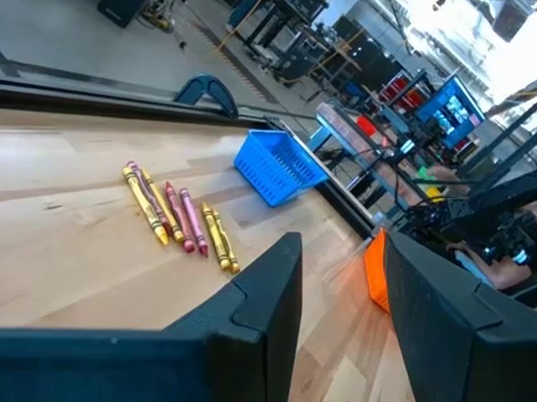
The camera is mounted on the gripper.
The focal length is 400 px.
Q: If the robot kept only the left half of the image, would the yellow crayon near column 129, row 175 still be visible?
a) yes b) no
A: a
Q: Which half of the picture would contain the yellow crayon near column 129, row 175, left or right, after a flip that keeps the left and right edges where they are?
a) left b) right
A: a
